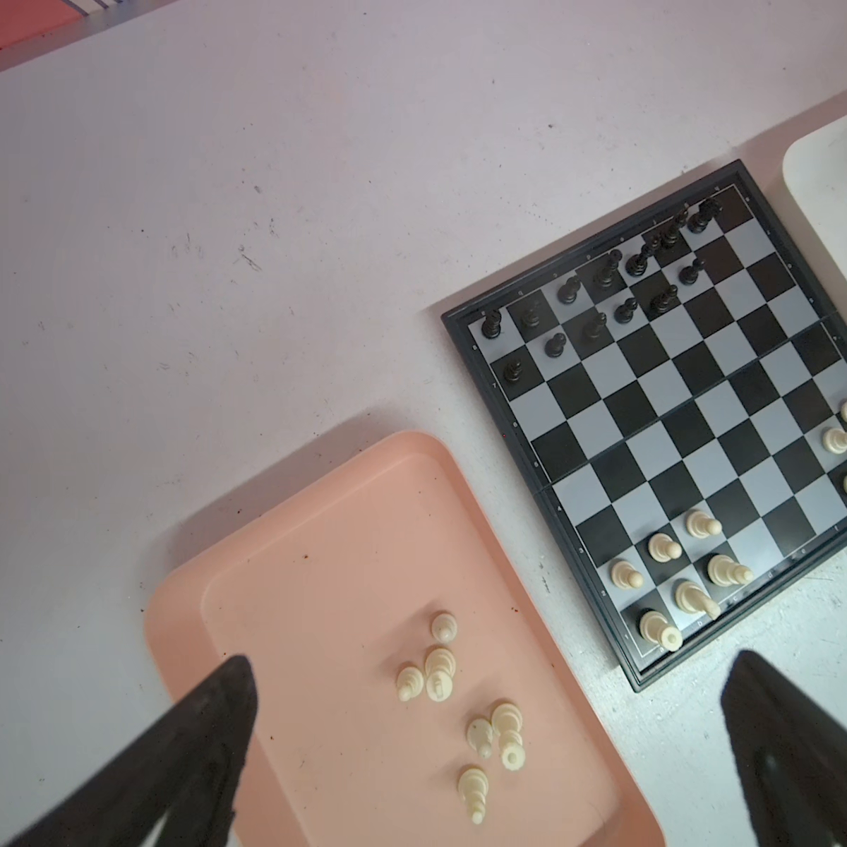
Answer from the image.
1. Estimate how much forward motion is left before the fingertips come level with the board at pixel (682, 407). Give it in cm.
Approximately 22.0 centimetres
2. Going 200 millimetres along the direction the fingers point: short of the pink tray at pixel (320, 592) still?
No
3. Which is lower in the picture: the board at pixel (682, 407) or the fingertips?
The fingertips
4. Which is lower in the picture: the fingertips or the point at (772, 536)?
The fingertips
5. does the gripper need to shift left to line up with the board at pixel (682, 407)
No
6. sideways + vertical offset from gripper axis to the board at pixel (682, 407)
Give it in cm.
Right: 13.4 centimetres, down: 4.6 centimetres
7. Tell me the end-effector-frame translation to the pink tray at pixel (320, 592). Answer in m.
Left: 0.100 metres, down: 0.136 metres, forward: 0.159 metres
